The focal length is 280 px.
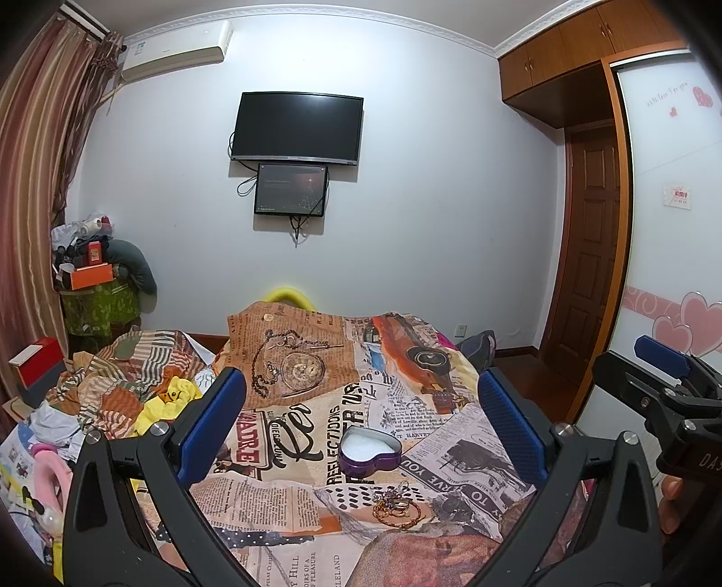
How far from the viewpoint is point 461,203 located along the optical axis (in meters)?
1.68

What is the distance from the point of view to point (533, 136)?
1.65 metres

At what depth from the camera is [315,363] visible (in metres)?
0.78

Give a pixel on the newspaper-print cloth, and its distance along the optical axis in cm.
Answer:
(456, 456), 38.9 cm

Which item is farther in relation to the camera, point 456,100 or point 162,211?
point 456,100

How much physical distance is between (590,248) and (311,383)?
80.87 inches

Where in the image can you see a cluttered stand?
(95, 280)

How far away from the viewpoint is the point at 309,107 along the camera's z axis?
1.30m

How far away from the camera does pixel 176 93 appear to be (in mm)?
1138

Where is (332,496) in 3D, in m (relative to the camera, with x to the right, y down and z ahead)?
(-0.040, 0.277, 0.298)

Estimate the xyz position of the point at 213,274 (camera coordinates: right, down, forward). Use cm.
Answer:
(-89.0, -9.6, 149.6)

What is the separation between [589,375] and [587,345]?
30.08 inches

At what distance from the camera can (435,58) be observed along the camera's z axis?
1378mm

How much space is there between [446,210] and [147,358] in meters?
1.81

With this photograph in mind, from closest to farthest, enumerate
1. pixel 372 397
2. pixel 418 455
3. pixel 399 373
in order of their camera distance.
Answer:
pixel 418 455
pixel 372 397
pixel 399 373

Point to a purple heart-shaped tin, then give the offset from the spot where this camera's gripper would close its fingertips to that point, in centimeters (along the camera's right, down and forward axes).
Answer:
(370, 452), offset (1.4, 21.6, 24.9)

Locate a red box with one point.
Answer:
(39, 366)

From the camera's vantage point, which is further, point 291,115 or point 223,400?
point 291,115

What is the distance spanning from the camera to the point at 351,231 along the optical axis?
1.60 meters

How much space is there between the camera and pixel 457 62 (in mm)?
1406

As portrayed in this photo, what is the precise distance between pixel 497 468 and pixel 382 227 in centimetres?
145.4

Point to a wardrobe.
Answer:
(668,226)
